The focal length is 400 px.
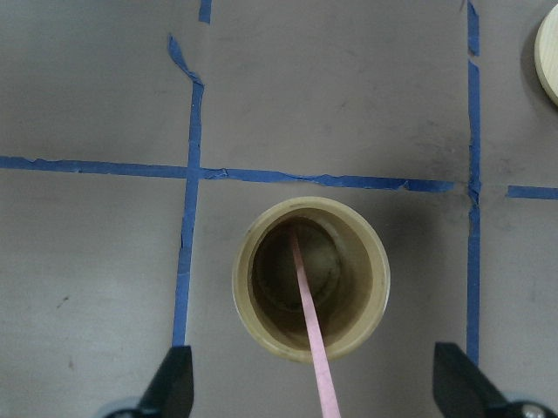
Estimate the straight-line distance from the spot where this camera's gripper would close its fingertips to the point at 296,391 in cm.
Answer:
18.4

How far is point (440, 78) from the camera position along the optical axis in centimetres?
35.1

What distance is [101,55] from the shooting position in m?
0.348

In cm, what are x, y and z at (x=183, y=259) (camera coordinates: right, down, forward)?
(-8.3, 4.3, 33.1)

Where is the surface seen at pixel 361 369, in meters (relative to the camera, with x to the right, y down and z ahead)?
(0.062, 0.131, 0.324)

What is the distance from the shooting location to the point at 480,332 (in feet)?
1.079

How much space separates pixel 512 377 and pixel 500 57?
27.3cm

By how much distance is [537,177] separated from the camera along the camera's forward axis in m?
0.343

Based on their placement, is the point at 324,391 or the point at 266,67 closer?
the point at 324,391

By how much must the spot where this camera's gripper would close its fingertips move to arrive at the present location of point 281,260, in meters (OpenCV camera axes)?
(-0.013, -0.016, 0.164)

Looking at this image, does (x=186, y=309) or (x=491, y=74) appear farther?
(x=491, y=74)

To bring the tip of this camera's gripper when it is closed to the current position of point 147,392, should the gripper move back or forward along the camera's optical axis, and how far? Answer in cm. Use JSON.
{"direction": "back", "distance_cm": 4.5}

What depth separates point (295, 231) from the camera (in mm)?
322

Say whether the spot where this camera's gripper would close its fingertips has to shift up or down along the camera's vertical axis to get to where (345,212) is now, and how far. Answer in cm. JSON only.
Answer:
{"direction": "up", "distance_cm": 5.7}

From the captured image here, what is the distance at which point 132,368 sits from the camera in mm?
321

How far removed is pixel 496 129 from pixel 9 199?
0.417m

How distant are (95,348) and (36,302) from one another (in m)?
0.062

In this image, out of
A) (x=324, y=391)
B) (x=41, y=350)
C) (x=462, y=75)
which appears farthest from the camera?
(x=462, y=75)

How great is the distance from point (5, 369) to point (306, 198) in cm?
29.1

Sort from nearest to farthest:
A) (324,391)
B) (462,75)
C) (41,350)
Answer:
(324,391) < (41,350) < (462,75)

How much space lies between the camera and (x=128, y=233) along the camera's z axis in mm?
333

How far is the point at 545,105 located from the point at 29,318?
470 mm

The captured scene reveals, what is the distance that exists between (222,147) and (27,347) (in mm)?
226

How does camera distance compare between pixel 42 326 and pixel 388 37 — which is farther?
pixel 388 37

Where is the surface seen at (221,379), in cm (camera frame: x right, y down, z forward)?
(-5.0, 13.8, 32.2)

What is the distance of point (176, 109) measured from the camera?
34.4cm

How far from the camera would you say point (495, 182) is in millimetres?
342
